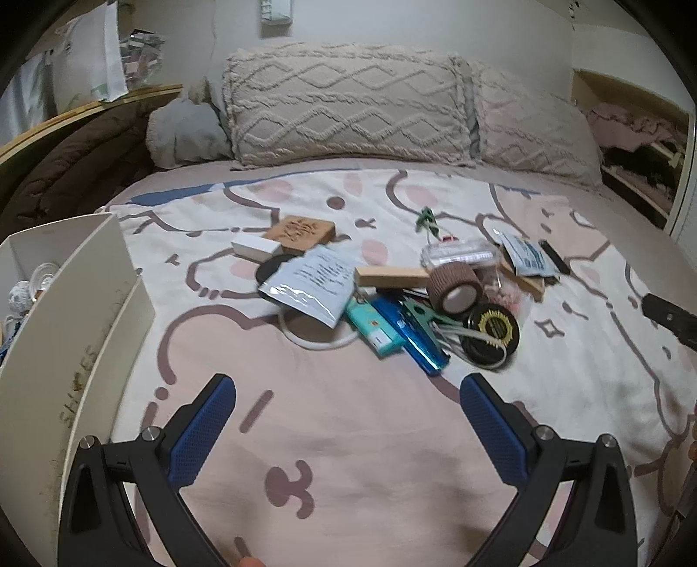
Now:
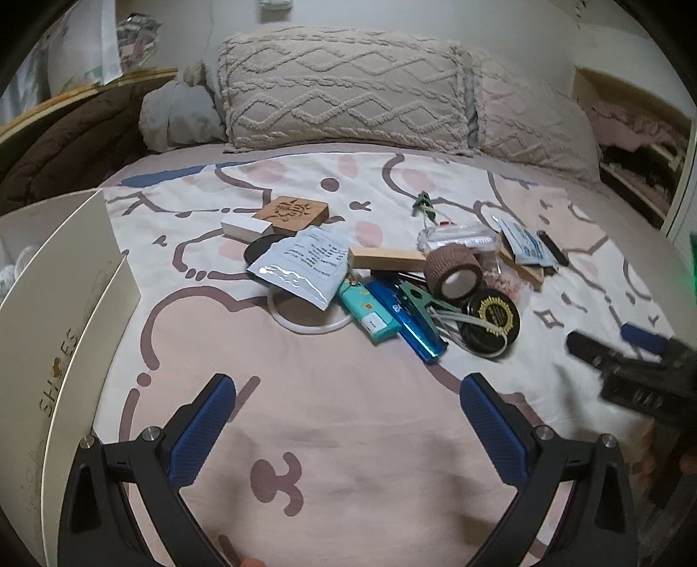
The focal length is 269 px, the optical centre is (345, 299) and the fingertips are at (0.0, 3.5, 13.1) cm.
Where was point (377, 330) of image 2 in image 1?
[383, 346]
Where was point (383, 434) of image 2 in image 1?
[390, 442]
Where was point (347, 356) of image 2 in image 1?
[355, 370]
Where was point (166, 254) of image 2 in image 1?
[179, 272]
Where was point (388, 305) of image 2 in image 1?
[392, 321]
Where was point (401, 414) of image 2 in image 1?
[407, 423]
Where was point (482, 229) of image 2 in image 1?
[483, 243]
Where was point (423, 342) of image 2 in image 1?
[426, 355]
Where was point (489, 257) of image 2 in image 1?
[490, 271]
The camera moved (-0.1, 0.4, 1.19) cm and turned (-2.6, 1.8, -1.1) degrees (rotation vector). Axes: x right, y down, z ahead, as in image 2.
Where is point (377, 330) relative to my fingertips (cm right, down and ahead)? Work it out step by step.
Match in image 1: (383, 346)
Lens distortion: small
Without the rotation = (383, 346) rotated by (2.6, -1.8, 1.1) degrees = (373, 334)
Disparity in x = 373 - 377 = -4 px, too small to triangulate
Depth by eye ≈ 17.7 cm
Right of the camera = (x - centre x) · depth / focal length = (377 - 345) · 17.7 / 269 = 2.1 cm
Down from the camera = (y - centre y) · depth / focal length = (330 - 299) · 17.7 / 269 = 2.0 cm
Offset = (right, down, depth) - fingertips = (2.1, 2.0, 17.7) - (0.0, 3.5, 13.1) = (2.1, -1.5, 4.6) cm
Between the fingers? no
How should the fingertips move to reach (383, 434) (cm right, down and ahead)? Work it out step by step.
Match in image 1: (390, 442)
Lens distortion: too large to triangulate
Depth by eye ≈ 13.8 cm
Right of the camera ≈ 2.1 cm
Down from the camera ≈ 7.6 cm
Offset = (right, down, depth) - fingertips = (2.1, 7.6, 13.8) - (0.0, 3.5, 13.1) = (2.1, 4.1, 0.7) cm
Between the fingers? no
